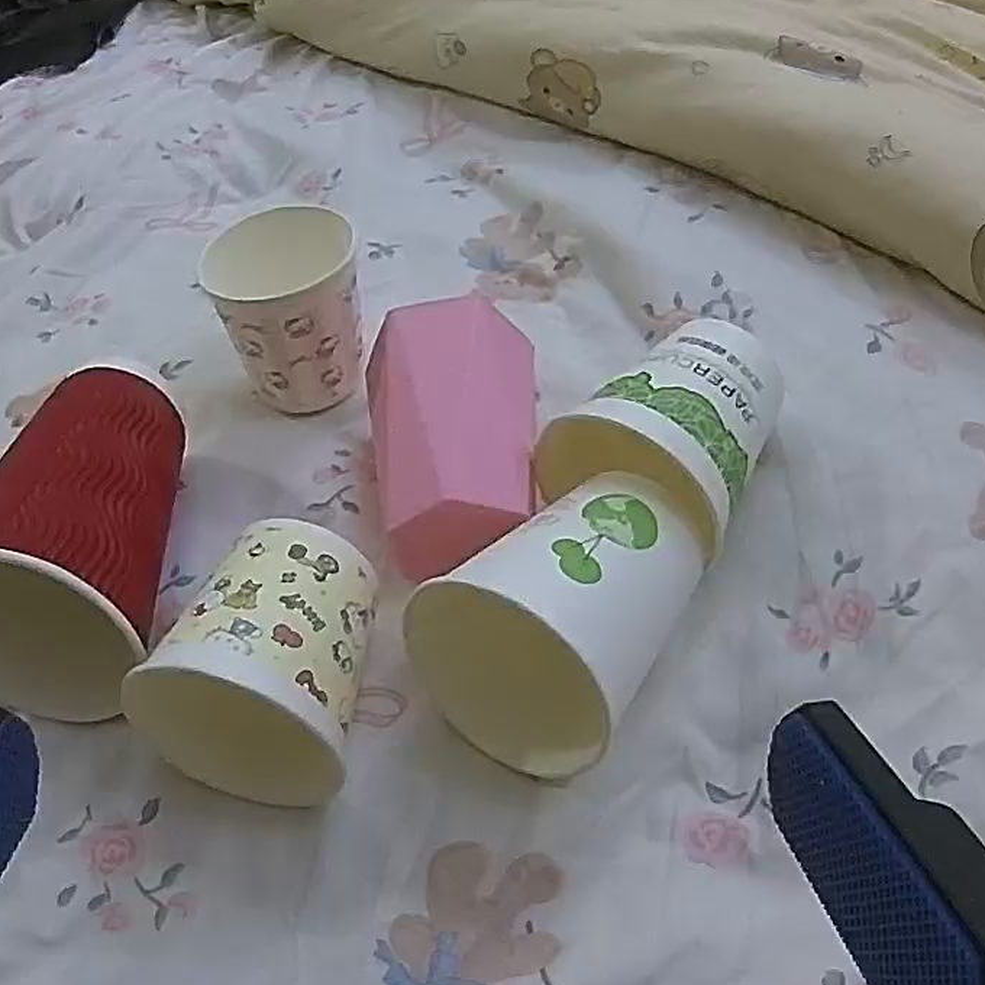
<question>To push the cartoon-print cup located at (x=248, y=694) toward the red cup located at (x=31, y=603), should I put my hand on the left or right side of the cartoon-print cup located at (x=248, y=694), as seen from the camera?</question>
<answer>right</answer>
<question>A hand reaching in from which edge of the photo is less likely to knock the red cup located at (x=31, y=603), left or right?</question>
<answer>right</answer>
